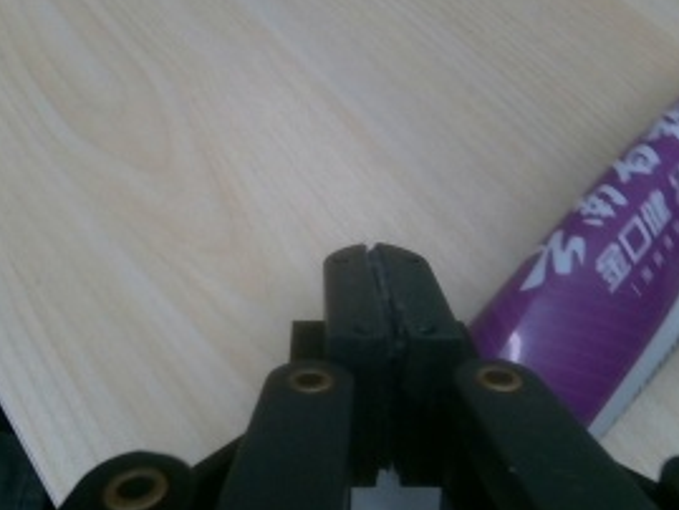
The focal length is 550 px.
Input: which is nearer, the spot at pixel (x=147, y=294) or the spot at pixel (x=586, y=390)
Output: the spot at pixel (x=586, y=390)
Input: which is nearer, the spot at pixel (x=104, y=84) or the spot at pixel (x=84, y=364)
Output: the spot at pixel (x=84, y=364)
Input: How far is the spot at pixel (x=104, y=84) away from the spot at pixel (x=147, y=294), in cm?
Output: approximately 6.6 centimeters
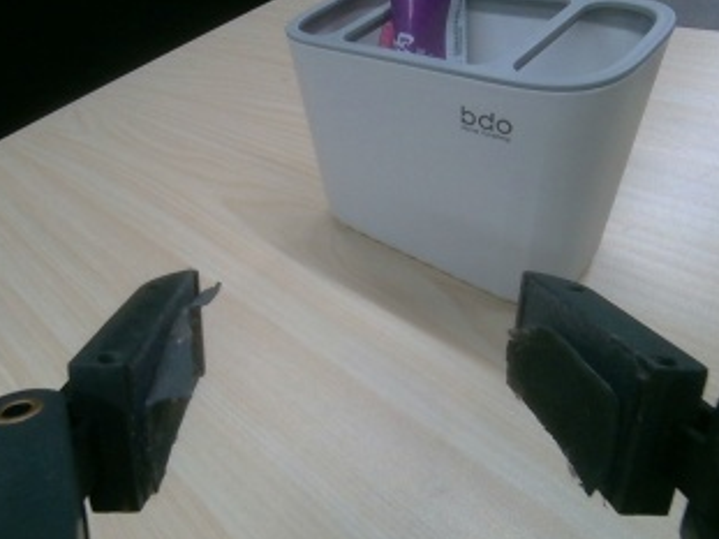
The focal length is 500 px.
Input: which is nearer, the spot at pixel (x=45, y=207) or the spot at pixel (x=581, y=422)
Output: the spot at pixel (x=581, y=422)
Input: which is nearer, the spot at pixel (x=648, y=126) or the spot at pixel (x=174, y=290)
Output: the spot at pixel (x=174, y=290)
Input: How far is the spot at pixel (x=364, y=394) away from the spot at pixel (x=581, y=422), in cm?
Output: approximately 15.1 centimeters
